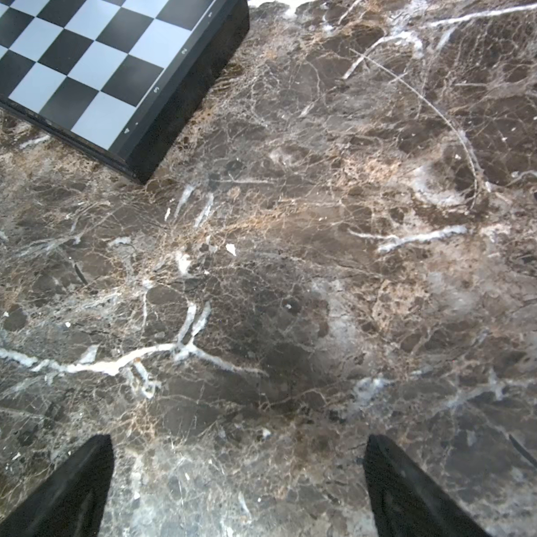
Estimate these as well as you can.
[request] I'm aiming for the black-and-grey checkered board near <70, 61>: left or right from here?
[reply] left
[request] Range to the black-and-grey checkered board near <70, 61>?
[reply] 211 mm
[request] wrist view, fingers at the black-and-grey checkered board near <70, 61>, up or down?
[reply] up
